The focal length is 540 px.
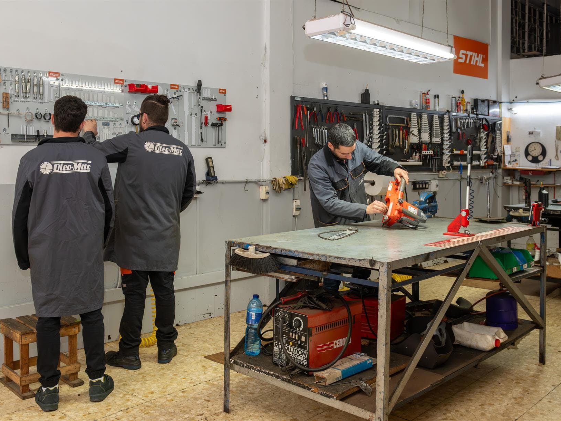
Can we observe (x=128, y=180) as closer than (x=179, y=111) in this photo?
Yes

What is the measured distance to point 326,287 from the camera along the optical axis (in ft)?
9.94

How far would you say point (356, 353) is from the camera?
103 inches

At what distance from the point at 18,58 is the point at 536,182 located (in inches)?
263

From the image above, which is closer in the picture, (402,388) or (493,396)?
(402,388)

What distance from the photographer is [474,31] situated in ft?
23.2

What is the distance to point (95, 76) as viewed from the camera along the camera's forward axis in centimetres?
363

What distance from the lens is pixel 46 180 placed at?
2624mm

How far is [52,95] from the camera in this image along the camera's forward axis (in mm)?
3443

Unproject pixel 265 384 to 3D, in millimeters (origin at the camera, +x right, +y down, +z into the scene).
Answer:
(-86, 991, 3067)

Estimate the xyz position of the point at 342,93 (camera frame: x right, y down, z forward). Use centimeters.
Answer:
(62, -117, 536)

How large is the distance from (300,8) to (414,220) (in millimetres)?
2633

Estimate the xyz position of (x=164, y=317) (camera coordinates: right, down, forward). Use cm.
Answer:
(-72, 66, 336)

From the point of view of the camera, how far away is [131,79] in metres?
3.82

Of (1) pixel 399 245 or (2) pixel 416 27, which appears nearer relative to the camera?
(1) pixel 399 245

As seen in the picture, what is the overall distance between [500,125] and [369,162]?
455cm

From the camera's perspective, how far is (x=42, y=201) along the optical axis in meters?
2.64

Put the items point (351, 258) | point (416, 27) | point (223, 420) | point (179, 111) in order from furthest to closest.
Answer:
point (416, 27) > point (179, 111) > point (223, 420) > point (351, 258)

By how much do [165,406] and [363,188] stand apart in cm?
192

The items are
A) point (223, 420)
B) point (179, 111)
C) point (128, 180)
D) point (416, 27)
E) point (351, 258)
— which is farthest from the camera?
point (416, 27)

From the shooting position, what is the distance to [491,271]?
3.02 meters

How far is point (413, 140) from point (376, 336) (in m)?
3.62

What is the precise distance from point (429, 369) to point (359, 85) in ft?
11.8
